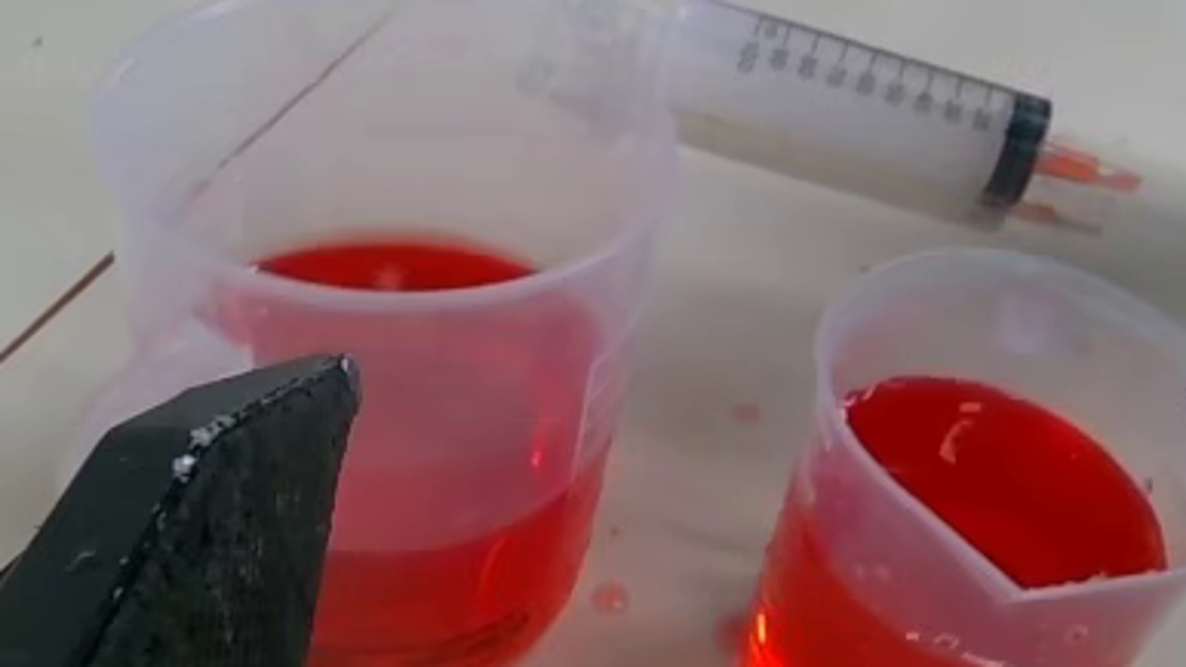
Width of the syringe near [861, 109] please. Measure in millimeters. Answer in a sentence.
The width of the syringe near [861, 109] is 45 mm.
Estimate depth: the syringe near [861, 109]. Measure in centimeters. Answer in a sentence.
The syringe near [861, 109] appears at a camera distance of 38.5 cm.
